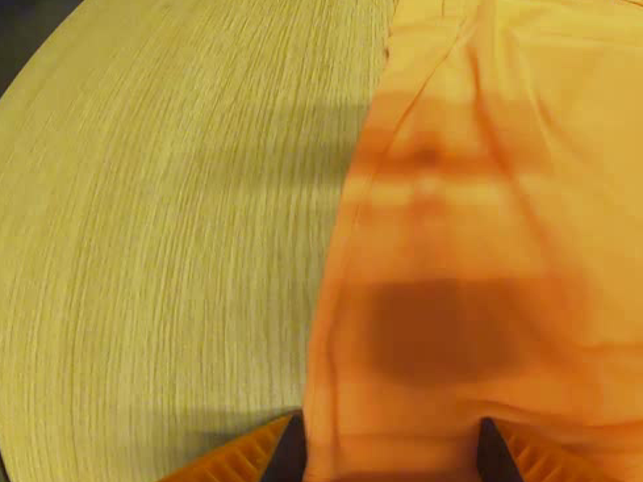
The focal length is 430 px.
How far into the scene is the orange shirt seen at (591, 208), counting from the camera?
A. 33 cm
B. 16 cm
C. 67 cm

B.

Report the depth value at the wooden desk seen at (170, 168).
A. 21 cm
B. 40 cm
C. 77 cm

A.

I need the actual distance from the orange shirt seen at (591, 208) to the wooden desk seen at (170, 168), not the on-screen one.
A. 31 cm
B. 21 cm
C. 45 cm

B.

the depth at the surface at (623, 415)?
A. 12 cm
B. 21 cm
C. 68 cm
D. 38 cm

A.

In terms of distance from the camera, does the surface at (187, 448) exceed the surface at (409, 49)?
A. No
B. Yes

A.

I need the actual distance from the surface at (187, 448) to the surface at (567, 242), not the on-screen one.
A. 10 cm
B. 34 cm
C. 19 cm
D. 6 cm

C.

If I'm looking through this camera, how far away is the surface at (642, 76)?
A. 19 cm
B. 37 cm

A.

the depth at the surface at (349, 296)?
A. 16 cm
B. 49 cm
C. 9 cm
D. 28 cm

A.

